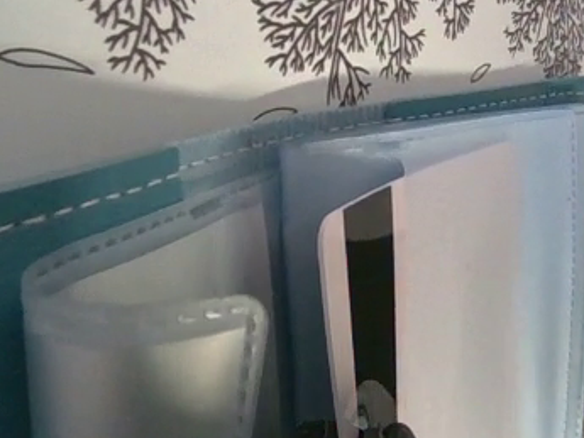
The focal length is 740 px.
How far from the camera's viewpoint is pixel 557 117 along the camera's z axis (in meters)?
0.13

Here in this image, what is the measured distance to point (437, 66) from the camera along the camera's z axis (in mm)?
116

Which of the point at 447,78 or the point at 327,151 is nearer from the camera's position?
the point at 327,151

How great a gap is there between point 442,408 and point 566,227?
0.04 m

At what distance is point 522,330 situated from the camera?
4.88 inches

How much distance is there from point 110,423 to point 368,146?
46 millimetres

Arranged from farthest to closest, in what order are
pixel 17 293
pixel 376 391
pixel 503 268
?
1. pixel 503 268
2. pixel 376 391
3. pixel 17 293

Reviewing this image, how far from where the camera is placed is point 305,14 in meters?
0.10

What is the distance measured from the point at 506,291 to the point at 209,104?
60mm

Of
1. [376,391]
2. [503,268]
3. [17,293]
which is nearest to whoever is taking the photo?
[17,293]

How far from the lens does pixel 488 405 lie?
0.12m

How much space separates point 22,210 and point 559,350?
98 millimetres

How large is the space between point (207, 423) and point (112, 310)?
0.02 m

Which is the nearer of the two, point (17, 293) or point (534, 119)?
point (17, 293)

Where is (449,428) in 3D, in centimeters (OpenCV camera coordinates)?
(2.5, 3.3, 11.4)

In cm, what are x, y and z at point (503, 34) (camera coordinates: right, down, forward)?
(3.7, -3.3, 12.6)

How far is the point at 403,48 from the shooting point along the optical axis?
0.362 feet

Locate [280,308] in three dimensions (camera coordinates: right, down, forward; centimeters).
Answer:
(-0.1, 1.1, 9.1)

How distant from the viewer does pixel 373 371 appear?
0.319 feet

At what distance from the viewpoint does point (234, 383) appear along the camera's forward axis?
8.3 cm

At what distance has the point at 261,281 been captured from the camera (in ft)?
0.29

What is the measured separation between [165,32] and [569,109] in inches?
3.21

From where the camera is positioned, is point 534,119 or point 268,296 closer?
point 268,296
